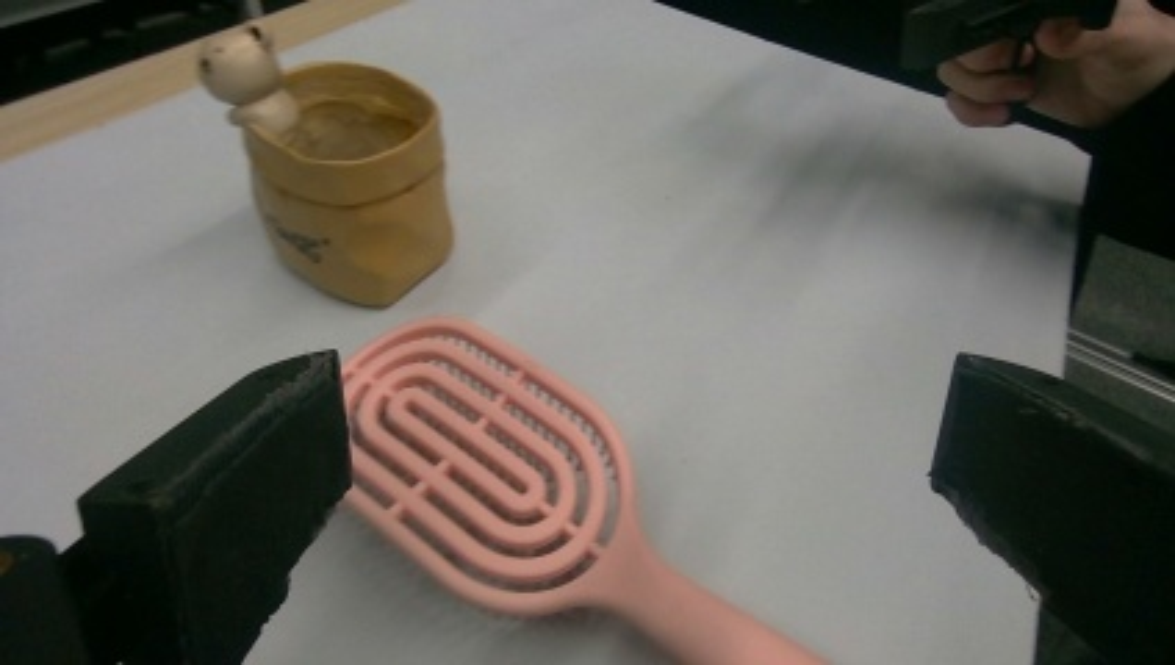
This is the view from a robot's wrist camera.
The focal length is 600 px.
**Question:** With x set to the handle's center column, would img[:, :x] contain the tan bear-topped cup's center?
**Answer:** yes

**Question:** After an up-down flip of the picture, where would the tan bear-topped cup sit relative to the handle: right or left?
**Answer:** left

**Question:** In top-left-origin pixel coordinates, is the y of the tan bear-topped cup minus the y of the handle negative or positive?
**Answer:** negative

